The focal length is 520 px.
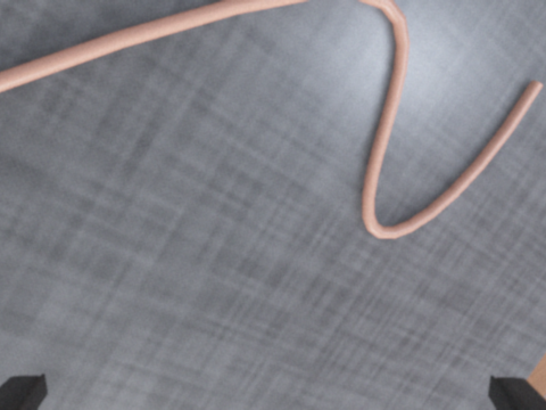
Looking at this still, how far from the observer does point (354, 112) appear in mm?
218

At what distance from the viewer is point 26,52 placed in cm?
17.0

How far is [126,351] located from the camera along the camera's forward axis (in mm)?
219

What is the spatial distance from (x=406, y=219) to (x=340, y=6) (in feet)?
0.333

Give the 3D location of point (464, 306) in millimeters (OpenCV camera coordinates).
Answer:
(103, 55, 280)

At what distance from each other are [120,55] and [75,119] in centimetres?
2.7

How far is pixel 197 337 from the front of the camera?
0.749 feet

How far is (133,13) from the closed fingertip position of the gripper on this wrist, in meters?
0.129

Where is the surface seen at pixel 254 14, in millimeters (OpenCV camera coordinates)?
(-7, -69, 191)

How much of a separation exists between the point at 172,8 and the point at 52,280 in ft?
0.357

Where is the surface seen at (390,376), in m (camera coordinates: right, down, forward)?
(0.063, 0.091, 0.278)

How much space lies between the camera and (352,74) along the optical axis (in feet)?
0.696

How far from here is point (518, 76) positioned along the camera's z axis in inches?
9.50

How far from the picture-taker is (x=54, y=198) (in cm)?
18.8

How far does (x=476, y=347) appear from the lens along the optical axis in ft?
0.966

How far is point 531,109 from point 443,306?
0.108 meters

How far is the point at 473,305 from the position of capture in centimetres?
28.2

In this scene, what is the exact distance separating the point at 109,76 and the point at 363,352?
17.8 cm

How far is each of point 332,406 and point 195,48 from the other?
18.9 centimetres
